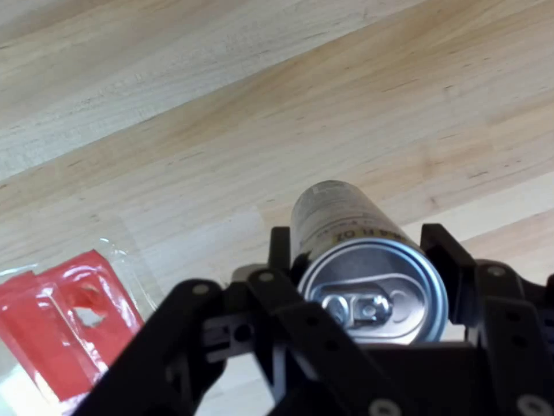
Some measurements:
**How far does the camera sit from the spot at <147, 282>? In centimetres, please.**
It's 35.5 cm away.

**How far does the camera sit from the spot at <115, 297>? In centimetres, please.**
It's 35.5 cm away.

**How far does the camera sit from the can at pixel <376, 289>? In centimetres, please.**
It's 14.2 cm away.

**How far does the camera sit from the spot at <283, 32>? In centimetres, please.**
It's 29.8 cm away.

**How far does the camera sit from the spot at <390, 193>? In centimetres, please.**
It's 33.5 cm away.

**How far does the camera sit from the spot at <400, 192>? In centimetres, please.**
It's 33.5 cm away.

